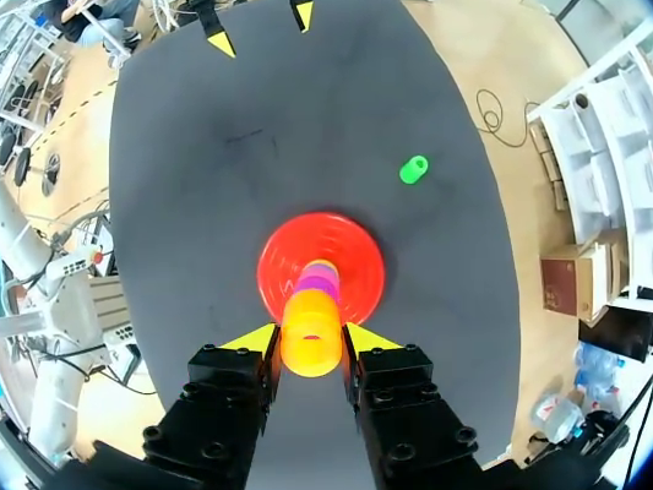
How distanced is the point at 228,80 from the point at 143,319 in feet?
1.482

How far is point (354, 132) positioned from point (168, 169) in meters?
0.311

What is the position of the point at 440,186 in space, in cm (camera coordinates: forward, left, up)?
(35.1, -16.9, 8.4)

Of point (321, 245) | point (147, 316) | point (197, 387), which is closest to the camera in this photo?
point (197, 387)

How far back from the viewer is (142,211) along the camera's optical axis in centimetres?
36.7

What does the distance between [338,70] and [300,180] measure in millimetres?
203

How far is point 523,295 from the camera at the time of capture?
41.62 inches

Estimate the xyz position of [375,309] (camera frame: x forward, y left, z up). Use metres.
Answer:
(0.356, -0.069, -0.091)

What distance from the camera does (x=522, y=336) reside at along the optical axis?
1057 millimetres

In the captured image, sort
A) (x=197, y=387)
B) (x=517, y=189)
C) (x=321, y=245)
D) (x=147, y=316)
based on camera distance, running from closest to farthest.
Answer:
(x=197, y=387)
(x=321, y=245)
(x=147, y=316)
(x=517, y=189)

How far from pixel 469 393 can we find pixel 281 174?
18.88 inches

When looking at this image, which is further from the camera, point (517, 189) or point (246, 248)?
point (517, 189)

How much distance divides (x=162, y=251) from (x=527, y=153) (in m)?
1.626

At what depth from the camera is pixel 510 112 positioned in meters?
1.048

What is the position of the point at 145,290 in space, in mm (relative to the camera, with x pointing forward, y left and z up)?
(368, 315, -84)

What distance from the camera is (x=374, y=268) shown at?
33.6 centimetres

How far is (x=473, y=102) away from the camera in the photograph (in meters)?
1.057

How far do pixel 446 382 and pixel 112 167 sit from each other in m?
0.731

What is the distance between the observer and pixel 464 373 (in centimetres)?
34.7

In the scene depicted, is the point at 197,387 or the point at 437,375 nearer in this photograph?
the point at 197,387

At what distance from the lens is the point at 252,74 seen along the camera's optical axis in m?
0.360

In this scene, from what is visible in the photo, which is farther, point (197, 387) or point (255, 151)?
point (255, 151)

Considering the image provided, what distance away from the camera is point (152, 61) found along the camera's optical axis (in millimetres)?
367
